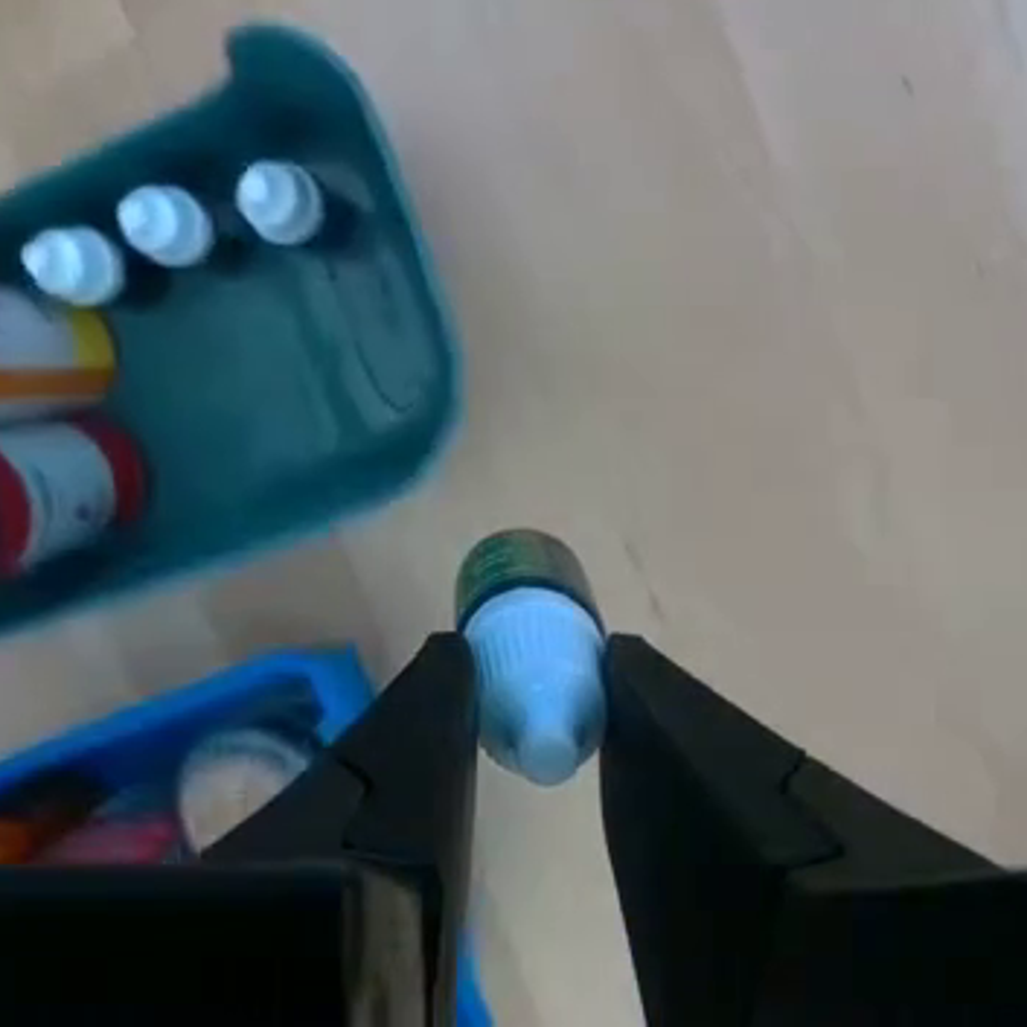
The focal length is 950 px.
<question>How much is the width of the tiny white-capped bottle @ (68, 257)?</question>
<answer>Close to 2 centimetres.</answer>
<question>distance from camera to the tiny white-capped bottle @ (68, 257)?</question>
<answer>It's 22 centimetres away.</answer>
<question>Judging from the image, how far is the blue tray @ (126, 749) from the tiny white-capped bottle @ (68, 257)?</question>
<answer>It comes to 13 centimetres.</answer>
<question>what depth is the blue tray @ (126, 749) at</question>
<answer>Roughly 25 centimetres from the viewpoint.</answer>
